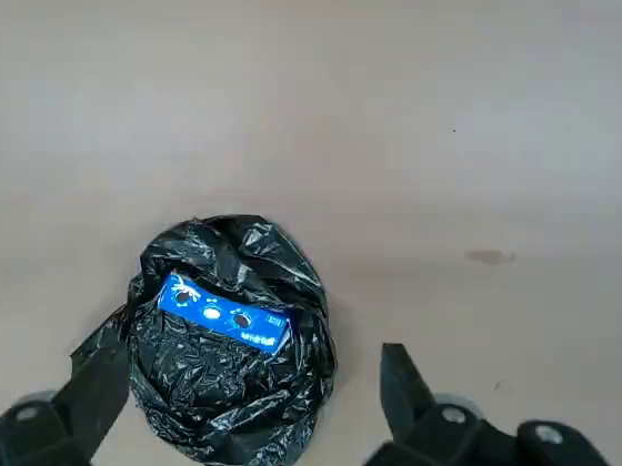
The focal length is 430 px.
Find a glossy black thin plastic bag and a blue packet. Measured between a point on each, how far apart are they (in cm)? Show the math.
Glossy black thin plastic bag: at (237, 406), depth ~ 65.1 cm
Blue packet: at (261, 328), depth ~ 58.8 cm
Offset across the image ~ 14.2 cm
Depth offset = 65.1 - 58.8 = 6.3 cm
Distance = sqrt(offset across the image**2 + depth offset**2) = sqrt(14.2**2 + 6.3**2) = 15.5 cm
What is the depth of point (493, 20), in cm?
60.1
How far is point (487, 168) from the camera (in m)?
0.624
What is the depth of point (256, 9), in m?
0.604
